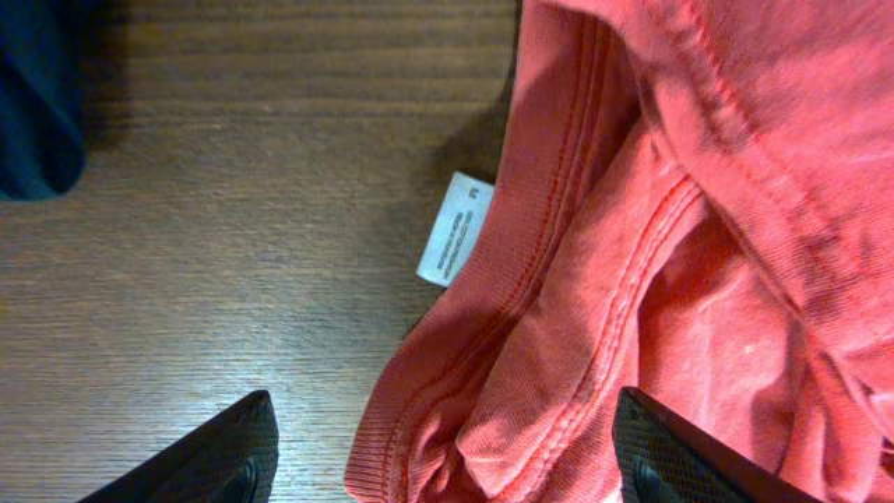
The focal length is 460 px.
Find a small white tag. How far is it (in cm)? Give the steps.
Location: (451, 239)
Edges: (436, 282), (476, 179)
Size in the image = √((476 - 436)² + (282 - 179)²) = 110 px
Physical size ≈ 3.3 cm
Depth = focal length · physical size / size in the image = 460 · 3.3 / 110 = 13.8 cm
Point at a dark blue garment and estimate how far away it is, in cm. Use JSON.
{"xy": [42, 140], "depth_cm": 11.1}
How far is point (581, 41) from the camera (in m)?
0.110
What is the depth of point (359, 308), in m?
0.143
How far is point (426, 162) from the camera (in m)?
0.127
